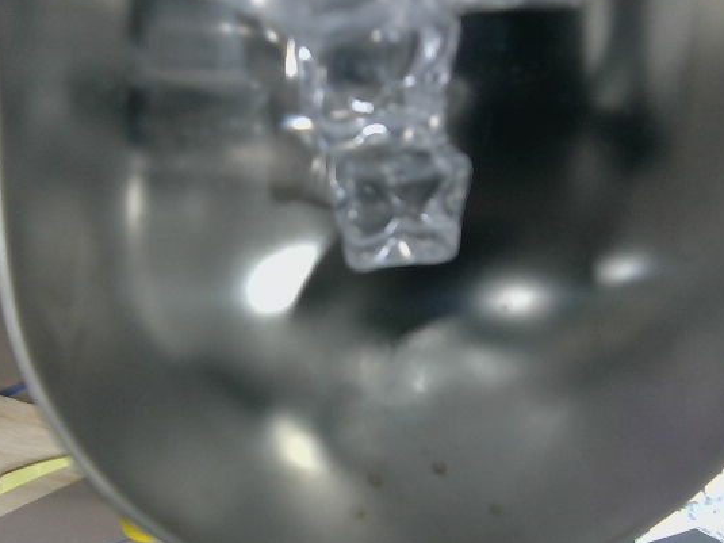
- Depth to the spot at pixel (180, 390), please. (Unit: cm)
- approx. 18.2 cm
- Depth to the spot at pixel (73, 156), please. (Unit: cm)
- approx. 16.6 cm
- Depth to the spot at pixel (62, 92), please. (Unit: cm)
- approx. 16.0 cm
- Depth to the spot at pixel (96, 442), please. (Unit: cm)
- approx. 15.6 cm
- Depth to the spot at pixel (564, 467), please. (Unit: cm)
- approx. 19.6 cm
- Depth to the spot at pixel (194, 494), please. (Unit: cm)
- approx. 17.1 cm
